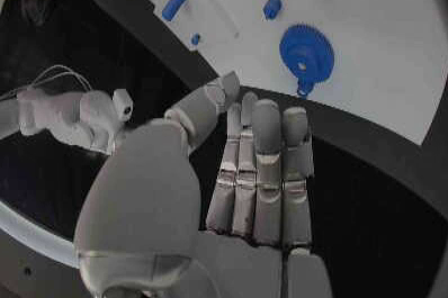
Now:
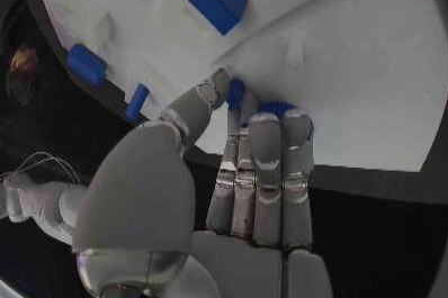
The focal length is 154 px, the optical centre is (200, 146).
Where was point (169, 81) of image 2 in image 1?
out of view
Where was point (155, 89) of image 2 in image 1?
out of view
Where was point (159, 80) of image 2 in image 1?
out of view
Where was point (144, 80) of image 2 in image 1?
out of view
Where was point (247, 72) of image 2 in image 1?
out of view
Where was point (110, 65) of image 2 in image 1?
out of view
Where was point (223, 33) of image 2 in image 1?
out of view
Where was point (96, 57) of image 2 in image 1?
out of view
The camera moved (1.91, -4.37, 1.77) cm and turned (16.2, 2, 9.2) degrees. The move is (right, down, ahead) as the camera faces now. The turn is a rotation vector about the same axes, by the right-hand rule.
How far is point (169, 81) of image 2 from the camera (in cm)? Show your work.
In image 1: out of view, so can't triangulate
Depth by eye: about 16.3 cm
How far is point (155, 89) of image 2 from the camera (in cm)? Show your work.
In image 1: out of view, so can't triangulate
Depth by eye: about 17.4 cm
